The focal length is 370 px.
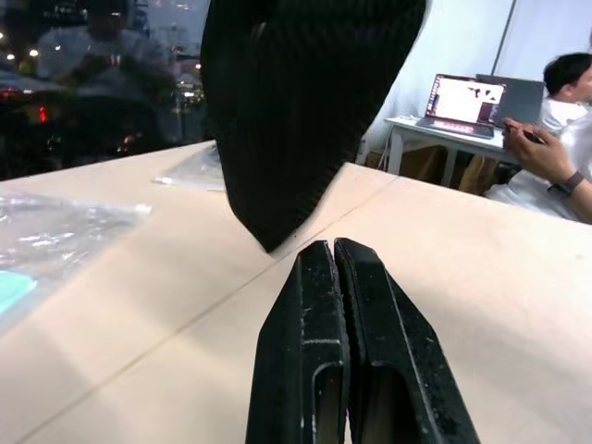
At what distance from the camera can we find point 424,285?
36.4 cm

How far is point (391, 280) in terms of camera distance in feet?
0.246

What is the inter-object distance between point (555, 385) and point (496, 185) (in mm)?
847

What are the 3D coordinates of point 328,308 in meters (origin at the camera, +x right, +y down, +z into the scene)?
(0.006, 0.015, 0.067)

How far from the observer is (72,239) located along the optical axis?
358mm

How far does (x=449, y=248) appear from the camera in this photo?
17.45 inches

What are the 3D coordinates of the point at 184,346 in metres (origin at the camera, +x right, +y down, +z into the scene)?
(-0.077, 0.086, 0.256)

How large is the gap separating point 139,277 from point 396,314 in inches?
11.83

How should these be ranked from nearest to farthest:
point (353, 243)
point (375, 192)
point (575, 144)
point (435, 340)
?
point (435, 340)
point (353, 243)
point (375, 192)
point (575, 144)

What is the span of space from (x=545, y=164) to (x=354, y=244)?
94.7 centimetres

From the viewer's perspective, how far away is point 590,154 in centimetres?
89.2

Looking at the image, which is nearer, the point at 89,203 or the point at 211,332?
the point at 211,332

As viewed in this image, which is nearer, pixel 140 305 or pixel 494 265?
pixel 140 305

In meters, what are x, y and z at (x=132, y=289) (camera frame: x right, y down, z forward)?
(-0.135, 0.055, 0.306)

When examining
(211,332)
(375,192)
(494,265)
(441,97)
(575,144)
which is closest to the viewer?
(211,332)

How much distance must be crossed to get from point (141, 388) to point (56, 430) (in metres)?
0.045

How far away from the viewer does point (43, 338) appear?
0.248 meters

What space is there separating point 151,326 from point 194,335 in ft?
0.111

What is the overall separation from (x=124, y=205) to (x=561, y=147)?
915 mm

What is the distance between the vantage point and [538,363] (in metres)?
0.280

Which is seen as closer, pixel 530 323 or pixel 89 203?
pixel 530 323

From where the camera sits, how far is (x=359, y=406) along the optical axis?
0.062m

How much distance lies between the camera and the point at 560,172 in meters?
0.825
